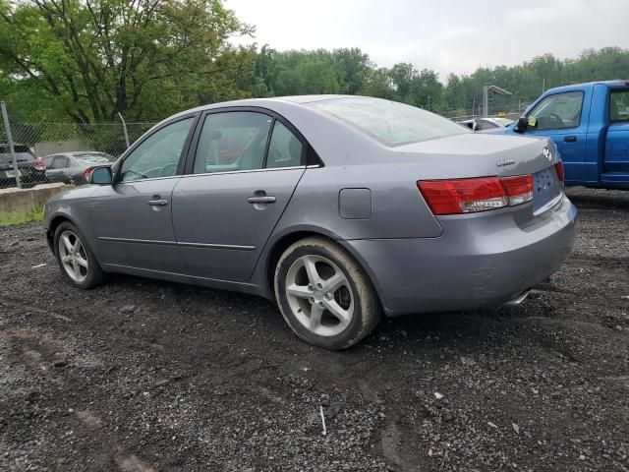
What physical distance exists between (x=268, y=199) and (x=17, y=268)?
415 cm

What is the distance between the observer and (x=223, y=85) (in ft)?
86.9

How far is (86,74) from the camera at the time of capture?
24812 millimetres

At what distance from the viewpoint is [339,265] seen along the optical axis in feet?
9.18

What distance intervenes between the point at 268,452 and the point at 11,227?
843 cm

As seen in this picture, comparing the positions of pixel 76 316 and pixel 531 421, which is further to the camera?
pixel 76 316

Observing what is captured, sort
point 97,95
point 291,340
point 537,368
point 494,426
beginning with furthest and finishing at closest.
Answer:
point 97,95 → point 291,340 → point 537,368 → point 494,426

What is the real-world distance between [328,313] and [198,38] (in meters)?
24.7

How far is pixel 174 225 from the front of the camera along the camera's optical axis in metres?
3.60

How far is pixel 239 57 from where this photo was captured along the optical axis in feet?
86.2

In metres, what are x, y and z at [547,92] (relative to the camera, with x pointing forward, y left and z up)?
(7.24, -3.43, 2.10)

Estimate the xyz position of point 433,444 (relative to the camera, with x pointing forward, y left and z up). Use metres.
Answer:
(2.14, -0.52, -0.91)

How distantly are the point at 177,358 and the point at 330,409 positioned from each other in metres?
1.16

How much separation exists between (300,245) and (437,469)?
4.67ft

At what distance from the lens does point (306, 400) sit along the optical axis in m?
2.54

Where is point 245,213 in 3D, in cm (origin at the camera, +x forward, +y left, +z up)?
(315, 44, 14)

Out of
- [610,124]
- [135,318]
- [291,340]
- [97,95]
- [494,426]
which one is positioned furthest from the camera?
[97,95]

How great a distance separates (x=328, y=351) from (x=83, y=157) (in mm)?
13593

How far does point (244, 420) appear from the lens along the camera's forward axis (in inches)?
94.8

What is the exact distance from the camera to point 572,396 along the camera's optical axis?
2393mm

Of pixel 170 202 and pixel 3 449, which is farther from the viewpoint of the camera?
pixel 170 202

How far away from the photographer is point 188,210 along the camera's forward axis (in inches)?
137

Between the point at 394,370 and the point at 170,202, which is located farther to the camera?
the point at 170,202
